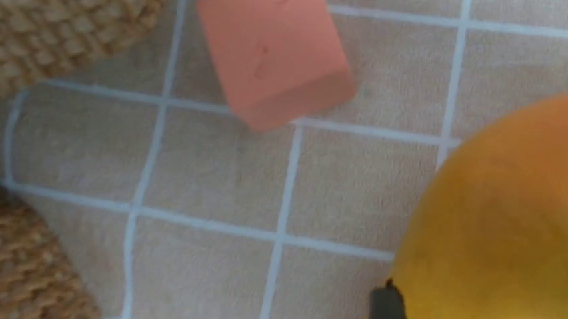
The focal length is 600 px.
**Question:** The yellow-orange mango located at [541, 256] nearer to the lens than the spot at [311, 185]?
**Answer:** Yep.

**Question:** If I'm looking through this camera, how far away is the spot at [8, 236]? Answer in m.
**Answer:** It's 0.188 m away.

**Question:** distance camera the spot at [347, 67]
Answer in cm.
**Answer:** The depth is 17.3 cm.

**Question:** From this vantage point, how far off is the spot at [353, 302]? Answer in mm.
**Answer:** That's 194 mm.

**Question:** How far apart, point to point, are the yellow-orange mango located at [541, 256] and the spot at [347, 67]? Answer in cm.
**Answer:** Straight line: 7.3 cm.

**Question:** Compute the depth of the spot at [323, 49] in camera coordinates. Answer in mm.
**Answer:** Maybe 173 mm.

